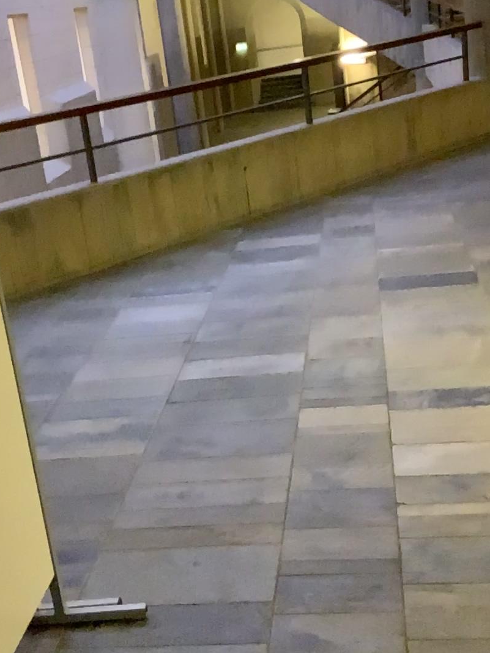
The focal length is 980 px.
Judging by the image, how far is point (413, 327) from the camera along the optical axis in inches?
157

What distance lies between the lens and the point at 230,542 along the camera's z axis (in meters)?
2.67

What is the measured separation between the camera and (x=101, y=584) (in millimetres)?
2527

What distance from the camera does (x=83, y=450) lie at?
131 inches

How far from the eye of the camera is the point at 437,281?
14.7 feet

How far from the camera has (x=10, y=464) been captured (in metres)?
2.17

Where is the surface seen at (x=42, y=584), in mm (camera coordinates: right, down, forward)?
(-472, 599, 2308)

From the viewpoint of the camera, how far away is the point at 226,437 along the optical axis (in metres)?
3.29

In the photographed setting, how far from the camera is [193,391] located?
12.1 feet

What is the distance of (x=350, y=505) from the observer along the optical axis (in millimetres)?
2766
